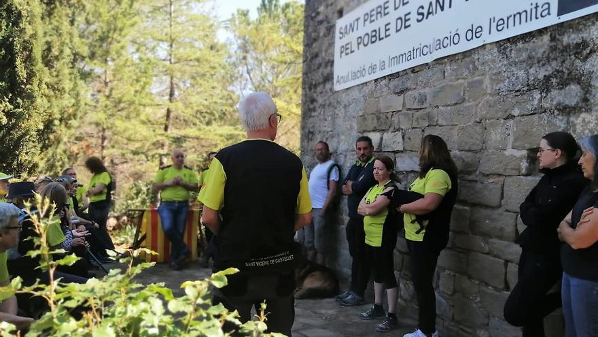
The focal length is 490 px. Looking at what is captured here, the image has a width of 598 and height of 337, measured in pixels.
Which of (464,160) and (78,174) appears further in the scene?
(78,174)

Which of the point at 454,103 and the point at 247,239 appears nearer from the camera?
the point at 247,239

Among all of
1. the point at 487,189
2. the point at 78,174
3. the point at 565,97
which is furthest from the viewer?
the point at 78,174

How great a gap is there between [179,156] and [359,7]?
3.19 m

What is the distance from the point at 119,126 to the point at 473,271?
12298 mm

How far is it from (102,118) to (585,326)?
43.6 feet

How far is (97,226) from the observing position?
707 centimetres

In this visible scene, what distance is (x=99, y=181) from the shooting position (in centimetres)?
742

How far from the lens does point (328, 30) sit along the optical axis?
6266mm

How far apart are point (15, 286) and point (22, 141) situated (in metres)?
8.51

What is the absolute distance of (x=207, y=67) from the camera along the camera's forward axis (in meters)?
15.9

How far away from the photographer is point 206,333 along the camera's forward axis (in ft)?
4.23

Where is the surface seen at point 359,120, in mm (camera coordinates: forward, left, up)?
(5504, -675, 534)

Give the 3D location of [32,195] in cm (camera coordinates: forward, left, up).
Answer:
(397, 215, -21)

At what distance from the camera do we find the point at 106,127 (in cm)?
1408

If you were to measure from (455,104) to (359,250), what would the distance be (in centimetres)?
179

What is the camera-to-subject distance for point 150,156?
15.5m

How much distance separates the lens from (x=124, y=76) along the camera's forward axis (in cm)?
1409

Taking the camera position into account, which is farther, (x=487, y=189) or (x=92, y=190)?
(x=92, y=190)

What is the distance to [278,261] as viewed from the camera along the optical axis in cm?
244

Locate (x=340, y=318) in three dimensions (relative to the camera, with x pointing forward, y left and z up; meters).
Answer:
(4.57, -0.38, -1.39)

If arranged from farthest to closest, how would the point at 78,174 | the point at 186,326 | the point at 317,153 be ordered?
the point at 78,174, the point at 317,153, the point at 186,326

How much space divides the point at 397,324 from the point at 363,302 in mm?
777
